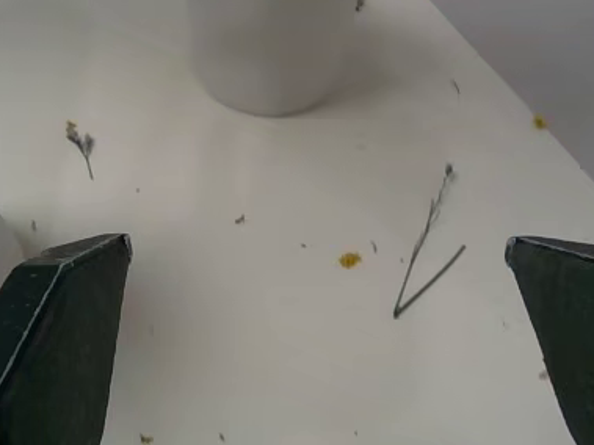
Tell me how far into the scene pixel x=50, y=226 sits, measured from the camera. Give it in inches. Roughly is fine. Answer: 10 inches
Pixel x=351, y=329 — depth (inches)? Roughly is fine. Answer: 9 inches
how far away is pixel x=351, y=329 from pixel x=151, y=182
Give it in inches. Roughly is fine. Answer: 4 inches
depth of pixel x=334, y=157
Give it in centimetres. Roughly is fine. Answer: 28 centimetres
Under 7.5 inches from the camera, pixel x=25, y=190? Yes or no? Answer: no
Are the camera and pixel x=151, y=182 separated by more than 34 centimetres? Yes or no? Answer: no
